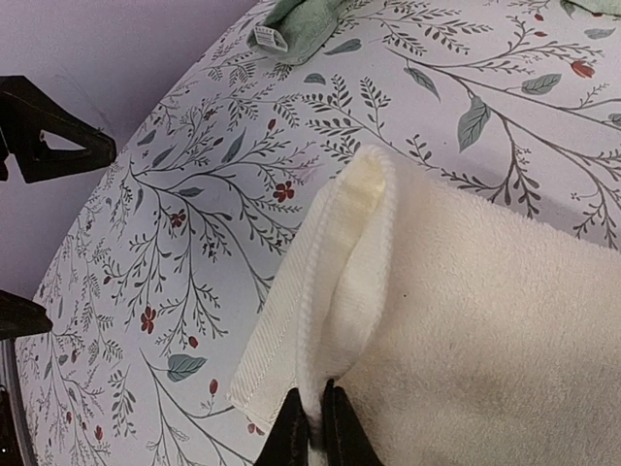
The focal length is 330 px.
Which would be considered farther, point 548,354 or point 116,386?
point 116,386

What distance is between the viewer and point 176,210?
0.235 metres

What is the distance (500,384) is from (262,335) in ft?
0.351

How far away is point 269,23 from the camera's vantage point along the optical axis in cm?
26.2

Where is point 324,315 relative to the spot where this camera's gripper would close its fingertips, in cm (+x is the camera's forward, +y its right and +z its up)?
(0.5, 0.2, 2.7)

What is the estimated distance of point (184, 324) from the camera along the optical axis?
18.4 cm

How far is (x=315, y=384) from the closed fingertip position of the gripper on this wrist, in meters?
0.008

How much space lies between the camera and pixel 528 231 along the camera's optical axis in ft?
0.294

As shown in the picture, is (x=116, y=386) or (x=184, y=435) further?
(x=116, y=386)

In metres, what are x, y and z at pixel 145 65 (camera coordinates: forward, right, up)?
(0.376, -0.229, 0.226)

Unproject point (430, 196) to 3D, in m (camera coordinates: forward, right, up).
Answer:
(0.098, 0.036, 0.011)

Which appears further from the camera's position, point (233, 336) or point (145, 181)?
point (145, 181)

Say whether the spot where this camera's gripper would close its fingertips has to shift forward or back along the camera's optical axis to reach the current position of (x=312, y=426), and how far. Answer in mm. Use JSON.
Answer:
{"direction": "back", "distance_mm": 18}

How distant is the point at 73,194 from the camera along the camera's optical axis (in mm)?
363

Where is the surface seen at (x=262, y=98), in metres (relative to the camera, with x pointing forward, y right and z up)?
(0.247, -0.040, 0.105)

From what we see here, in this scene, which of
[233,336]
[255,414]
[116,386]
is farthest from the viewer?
[116,386]

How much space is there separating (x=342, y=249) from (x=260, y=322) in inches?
3.00

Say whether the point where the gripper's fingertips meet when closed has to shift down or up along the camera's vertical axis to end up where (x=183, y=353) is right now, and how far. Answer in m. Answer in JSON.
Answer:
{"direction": "down", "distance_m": 0.020}

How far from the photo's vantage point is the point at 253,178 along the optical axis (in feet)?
0.690

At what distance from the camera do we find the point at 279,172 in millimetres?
201

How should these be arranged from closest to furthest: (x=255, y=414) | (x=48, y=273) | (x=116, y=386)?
1. (x=255, y=414)
2. (x=116, y=386)
3. (x=48, y=273)

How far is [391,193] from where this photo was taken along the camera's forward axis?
0.318ft

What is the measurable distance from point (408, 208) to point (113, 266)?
252 millimetres

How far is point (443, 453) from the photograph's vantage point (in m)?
0.086

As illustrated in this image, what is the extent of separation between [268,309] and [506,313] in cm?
10.8

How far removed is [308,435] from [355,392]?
26 millimetres

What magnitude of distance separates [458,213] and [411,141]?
85mm
